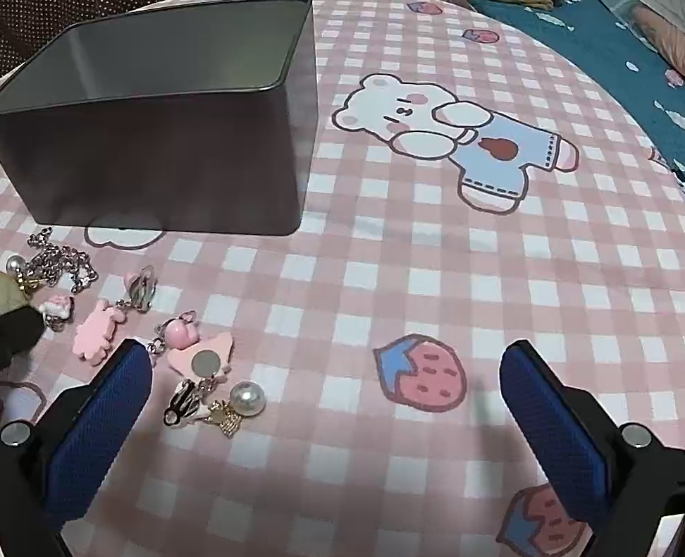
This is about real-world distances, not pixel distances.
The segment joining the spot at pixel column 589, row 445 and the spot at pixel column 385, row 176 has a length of 6 in.
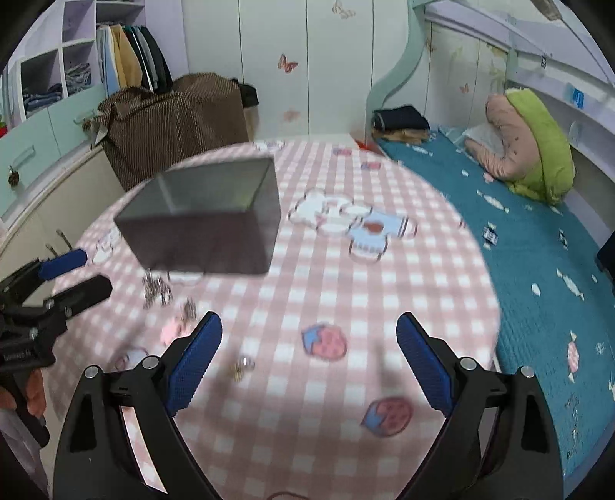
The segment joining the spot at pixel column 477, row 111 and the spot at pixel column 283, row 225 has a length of 74 in.
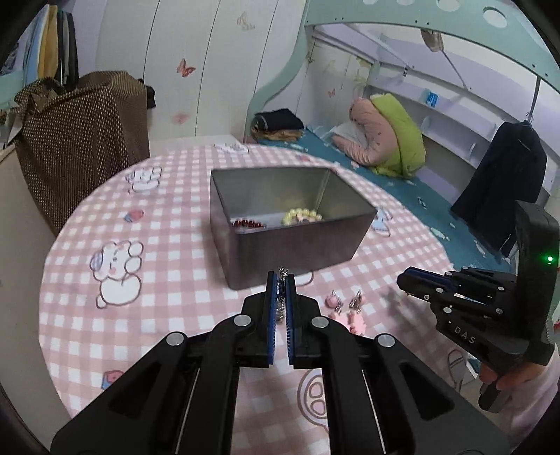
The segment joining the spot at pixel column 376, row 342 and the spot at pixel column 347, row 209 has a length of 7 in.
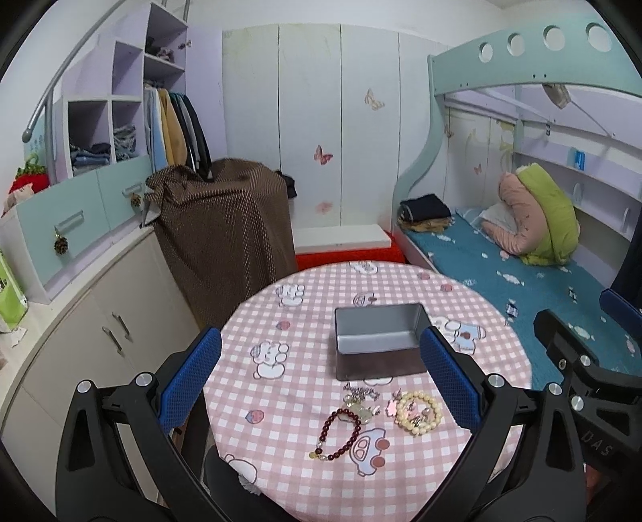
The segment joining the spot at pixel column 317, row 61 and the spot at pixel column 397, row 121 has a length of 26 in.
